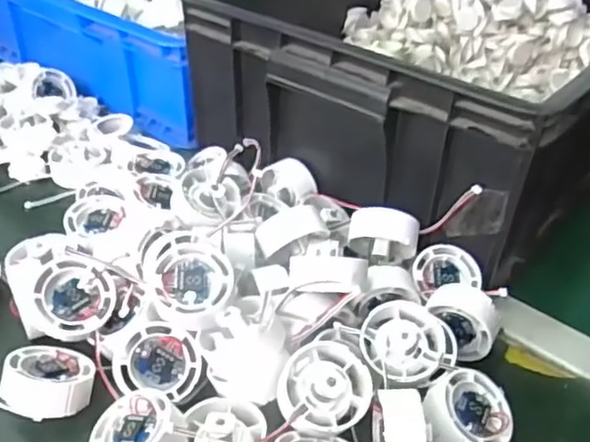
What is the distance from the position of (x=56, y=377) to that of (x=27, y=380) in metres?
0.02

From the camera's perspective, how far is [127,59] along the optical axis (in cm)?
68.3

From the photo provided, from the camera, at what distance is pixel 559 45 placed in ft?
2.51

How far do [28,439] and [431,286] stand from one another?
300 mm

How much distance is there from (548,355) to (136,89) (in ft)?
1.62

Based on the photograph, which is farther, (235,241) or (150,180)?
(150,180)

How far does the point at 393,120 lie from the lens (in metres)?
0.49

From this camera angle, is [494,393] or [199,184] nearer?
[494,393]

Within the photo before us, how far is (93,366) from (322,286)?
16.2cm

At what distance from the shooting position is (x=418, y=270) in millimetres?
488

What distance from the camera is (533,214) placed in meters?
0.53

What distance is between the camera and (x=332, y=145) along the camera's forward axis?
2.003 feet

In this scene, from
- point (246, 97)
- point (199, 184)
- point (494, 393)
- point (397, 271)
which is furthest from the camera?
point (246, 97)

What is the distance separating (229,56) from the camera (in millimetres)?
576

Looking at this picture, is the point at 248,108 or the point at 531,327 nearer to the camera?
the point at 531,327

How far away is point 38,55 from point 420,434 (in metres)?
0.69

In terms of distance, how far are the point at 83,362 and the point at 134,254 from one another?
0.08m

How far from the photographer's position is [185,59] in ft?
2.06

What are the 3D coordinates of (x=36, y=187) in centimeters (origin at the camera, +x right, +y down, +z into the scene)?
(-25.6, -3.2, 64.1)

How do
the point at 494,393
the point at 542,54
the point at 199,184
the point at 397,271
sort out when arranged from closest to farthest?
the point at 494,393, the point at 397,271, the point at 199,184, the point at 542,54

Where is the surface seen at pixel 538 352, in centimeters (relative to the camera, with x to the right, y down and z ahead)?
(18.4, 9.9, 47.1)

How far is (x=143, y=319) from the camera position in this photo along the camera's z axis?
0.44 meters

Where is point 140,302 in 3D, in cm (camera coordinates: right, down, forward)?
(-10.8, 5.7, 44.5)
